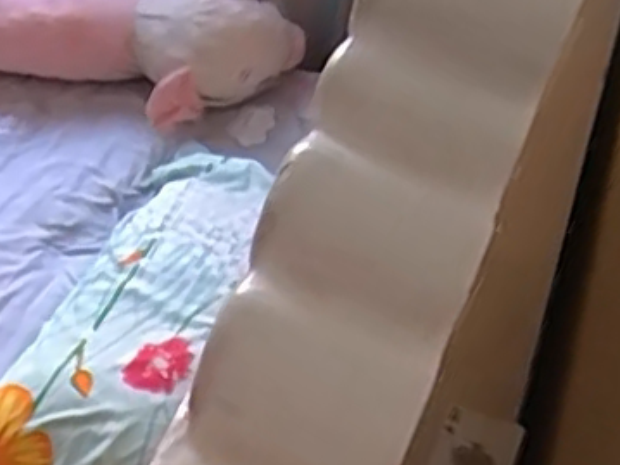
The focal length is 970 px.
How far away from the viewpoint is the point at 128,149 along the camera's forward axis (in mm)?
1606

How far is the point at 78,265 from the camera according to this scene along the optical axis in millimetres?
1468

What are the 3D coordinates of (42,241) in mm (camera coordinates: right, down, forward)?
(-421, 13, 1500)

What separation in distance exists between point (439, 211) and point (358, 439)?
40 mm

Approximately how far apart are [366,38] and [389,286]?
0.147ft

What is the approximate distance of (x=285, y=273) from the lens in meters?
0.163

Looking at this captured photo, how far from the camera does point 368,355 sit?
16.0 centimetres

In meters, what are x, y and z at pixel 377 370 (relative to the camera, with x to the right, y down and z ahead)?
(0.011, 0.023, 0.160)

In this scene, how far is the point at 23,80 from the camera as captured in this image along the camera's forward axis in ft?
5.724

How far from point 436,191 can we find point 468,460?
0.572 meters

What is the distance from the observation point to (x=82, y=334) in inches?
49.11

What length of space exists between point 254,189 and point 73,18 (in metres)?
0.532

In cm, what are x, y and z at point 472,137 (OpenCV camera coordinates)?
(2.8, -1.6, 17.0)

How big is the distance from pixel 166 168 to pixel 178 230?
0.605 ft

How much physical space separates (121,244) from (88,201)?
0.557ft

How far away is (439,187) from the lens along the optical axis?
0.168m

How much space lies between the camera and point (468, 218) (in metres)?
0.165

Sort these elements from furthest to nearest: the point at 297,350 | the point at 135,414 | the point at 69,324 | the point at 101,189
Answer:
the point at 101,189, the point at 69,324, the point at 135,414, the point at 297,350

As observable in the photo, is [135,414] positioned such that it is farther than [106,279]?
No

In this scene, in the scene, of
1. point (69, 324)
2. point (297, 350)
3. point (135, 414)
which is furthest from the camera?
point (69, 324)

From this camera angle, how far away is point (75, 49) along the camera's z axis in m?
1.720

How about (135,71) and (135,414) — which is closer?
(135,414)

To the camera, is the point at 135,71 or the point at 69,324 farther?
the point at 135,71
